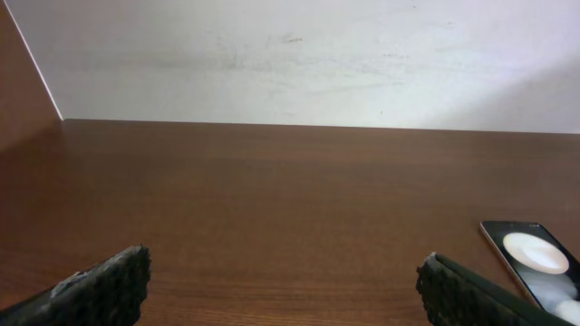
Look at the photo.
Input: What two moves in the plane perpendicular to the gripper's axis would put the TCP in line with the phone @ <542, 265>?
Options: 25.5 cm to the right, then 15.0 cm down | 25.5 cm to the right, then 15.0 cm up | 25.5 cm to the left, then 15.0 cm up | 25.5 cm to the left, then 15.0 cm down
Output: 25.5 cm to the right, then 15.0 cm down
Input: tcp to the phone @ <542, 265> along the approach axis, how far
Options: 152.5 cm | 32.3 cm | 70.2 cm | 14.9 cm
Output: 14.9 cm
